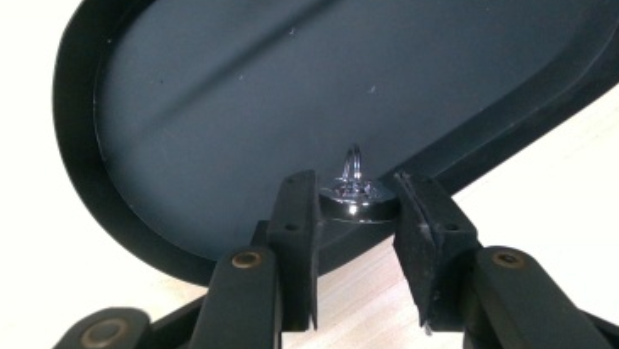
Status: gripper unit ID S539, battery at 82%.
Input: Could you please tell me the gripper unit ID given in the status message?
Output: The gripper unit ID is S539.
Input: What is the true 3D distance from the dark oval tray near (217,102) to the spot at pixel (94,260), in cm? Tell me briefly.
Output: Looks like 10.0 centimeters.
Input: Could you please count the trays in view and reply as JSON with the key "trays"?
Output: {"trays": 1}
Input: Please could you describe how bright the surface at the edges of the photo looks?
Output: It is very bright, with parts washed out to almost pure white.
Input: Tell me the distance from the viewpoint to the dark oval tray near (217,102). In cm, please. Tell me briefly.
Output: Looks like 18.0 centimeters.
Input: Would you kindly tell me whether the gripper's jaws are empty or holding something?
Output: Holding something
